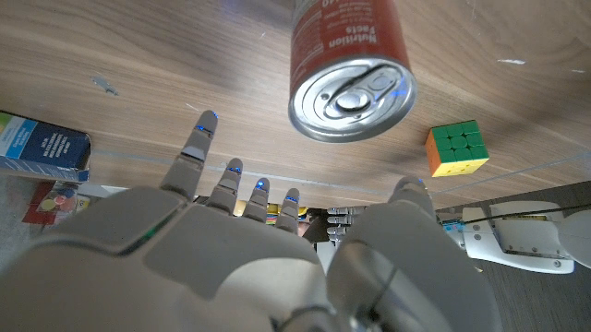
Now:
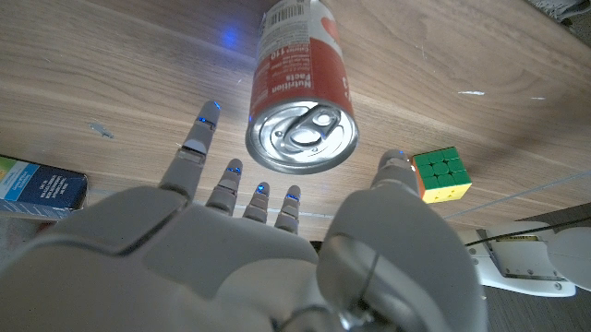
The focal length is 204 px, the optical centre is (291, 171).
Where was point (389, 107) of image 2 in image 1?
[419, 73]
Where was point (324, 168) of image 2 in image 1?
[361, 137]
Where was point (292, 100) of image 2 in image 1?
[353, 58]
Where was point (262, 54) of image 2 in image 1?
[308, 0]
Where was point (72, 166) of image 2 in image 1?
[72, 124]
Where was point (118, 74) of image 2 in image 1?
[125, 18]
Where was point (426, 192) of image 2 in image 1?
[441, 165]
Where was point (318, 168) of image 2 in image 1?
[354, 136]
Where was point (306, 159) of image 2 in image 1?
[345, 126]
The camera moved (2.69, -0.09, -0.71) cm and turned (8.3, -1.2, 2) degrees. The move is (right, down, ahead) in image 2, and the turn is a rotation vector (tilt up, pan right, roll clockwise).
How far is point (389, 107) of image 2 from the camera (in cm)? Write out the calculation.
Match in image 1: (419, 73)
Lens distortion: small, but non-square pixels can throw off triangulation
Depth ≈ 23.7 cm
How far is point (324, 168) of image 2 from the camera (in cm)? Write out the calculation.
Match in image 1: (361, 137)
Lens distortion: small
Corrected for the turn = (361, 137) rotated by (-8.3, 1.2, -2) degrees = (364, 164)
Shift in x = 364 − 324 = 40 px
Pixels from centre = 364 − 291 = 73 px
Depth = (focal length × move right − pixels from centre × move ahead) / shift = (204 × 2.69 − 73 × (-0.71)) / 40 = (548.76 − (-51.83)) / 40 = 600.59 / 40 = 15.0 cm
